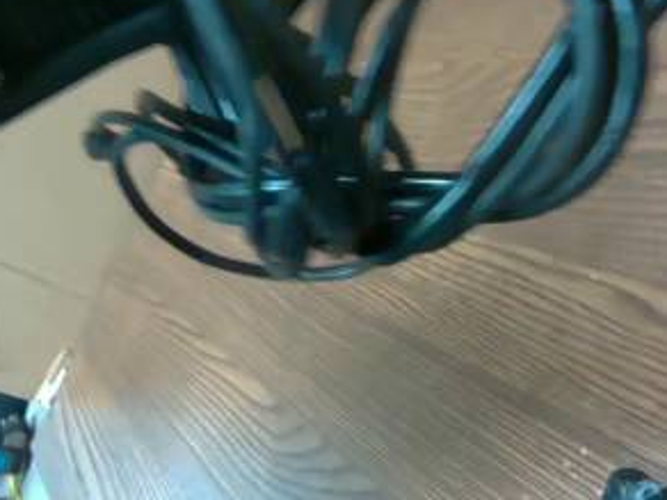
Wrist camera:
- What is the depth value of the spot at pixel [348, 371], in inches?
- ~20.2 in
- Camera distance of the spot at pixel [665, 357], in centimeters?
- ~34.9 cm
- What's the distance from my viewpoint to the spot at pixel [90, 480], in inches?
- ~29.8 in
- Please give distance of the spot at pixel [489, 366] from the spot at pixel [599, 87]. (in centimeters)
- ~32.7 cm
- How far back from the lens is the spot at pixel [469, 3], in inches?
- ~22.3 in
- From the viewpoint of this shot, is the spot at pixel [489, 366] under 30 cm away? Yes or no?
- No
